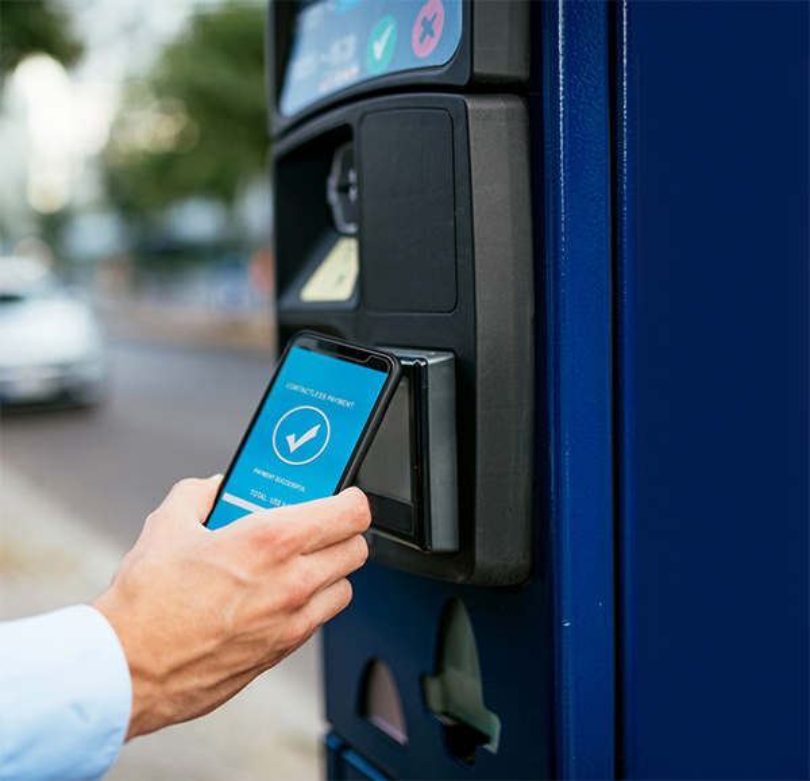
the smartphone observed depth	29.0 inches
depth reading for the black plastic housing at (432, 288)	29.9 inches
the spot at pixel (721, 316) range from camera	29.3 inches
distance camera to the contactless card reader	29.4 inches
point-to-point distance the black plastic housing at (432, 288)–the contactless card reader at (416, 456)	3.5 inches
